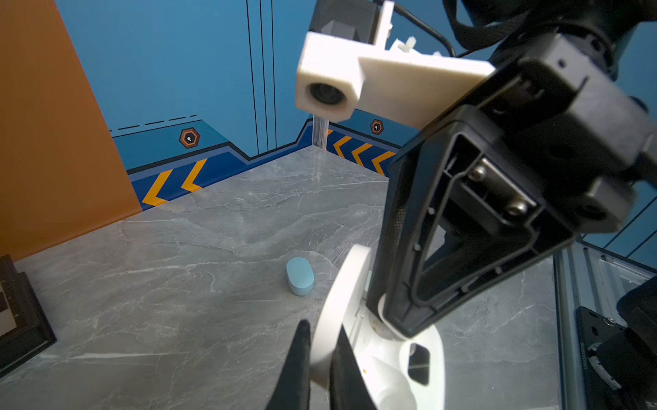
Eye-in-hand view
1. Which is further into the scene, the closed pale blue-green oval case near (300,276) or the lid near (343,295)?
Farther: the closed pale blue-green oval case
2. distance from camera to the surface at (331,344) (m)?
Roughly 0.077 m from the viewpoint.
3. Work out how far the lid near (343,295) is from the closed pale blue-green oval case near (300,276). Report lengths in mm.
Close to 293 mm.
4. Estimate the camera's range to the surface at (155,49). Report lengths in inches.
Close to 16.8 in.
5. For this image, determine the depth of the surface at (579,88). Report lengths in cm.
7.5 cm from the camera.
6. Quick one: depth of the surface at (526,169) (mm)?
94 mm, roughly.
